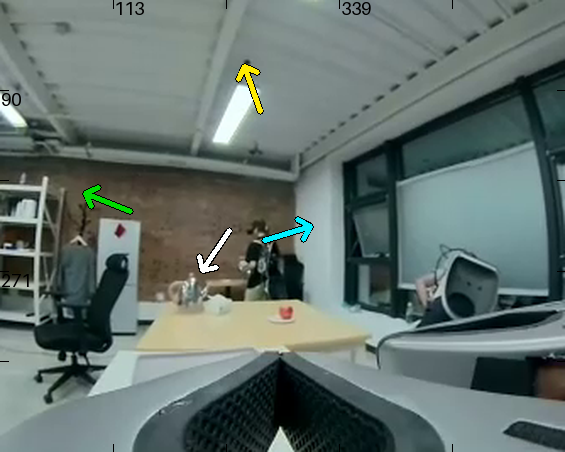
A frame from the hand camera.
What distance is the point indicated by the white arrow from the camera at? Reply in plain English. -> Around 3.88 m.
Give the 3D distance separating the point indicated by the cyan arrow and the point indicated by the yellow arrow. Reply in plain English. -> Roughly 2.59 m.
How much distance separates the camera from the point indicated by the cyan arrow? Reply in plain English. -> Its depth is about 4.13 m.
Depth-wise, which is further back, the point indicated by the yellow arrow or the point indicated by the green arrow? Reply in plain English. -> My answer is the point indicated by the green arrow.
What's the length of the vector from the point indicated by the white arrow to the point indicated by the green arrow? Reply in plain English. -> Just about 2.15 m.
